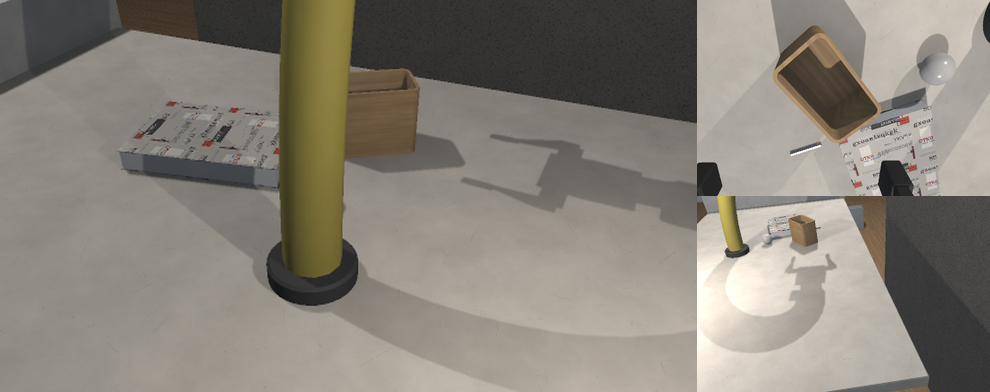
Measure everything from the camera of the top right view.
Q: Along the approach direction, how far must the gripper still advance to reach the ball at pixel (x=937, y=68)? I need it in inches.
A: About 6.6 inches.
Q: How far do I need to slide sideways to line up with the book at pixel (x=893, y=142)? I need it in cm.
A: 12.8 centimeters to the right.
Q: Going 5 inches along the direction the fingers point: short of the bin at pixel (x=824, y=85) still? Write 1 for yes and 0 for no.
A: 1
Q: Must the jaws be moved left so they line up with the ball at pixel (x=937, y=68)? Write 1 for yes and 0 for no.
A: 0
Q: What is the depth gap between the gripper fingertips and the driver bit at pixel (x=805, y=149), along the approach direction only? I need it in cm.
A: About 19.2 centimeters.
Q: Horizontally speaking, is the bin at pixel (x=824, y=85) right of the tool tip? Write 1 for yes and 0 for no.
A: 1
